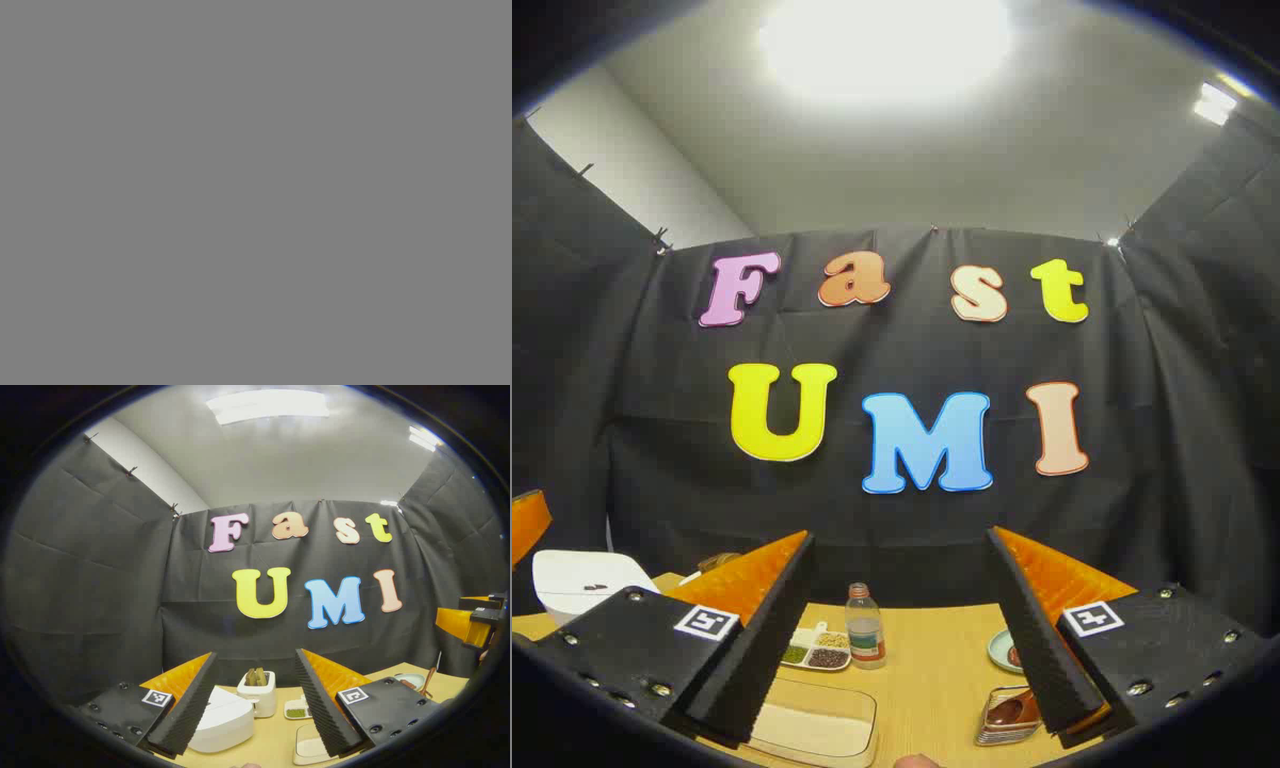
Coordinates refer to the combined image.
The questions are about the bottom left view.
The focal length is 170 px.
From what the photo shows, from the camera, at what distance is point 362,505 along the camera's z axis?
3.458ft

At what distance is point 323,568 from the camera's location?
979mm

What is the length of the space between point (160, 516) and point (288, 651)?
145.0 cm

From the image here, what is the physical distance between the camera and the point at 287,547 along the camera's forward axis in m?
1.07

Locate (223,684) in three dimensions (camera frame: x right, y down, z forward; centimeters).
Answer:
(-19.6, 75.8, 84.5)

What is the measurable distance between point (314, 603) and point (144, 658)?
3.708 ft

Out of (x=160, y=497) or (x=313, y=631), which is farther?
(x=160, y=497)

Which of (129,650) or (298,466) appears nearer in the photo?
(129,650)

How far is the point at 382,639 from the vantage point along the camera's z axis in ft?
2.29

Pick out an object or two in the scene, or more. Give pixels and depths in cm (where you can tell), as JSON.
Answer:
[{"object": "white toaster", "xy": [258, 700], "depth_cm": 43.7}, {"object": "small bowl", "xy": [409, 679]}, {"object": "white rice cooker", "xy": [221, 720]}]

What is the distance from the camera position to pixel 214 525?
1.25 metres

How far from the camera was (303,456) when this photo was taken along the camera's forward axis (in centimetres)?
174.4

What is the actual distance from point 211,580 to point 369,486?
113.63 inches

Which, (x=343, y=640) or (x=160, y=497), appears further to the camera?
(x=160, y=497)

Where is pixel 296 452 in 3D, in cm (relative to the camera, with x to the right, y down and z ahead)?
(56.6, -192.4, 170.0)

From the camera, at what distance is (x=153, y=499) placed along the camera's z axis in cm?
105.7

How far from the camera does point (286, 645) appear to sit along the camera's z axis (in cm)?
86.7

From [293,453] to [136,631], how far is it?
9.140ft
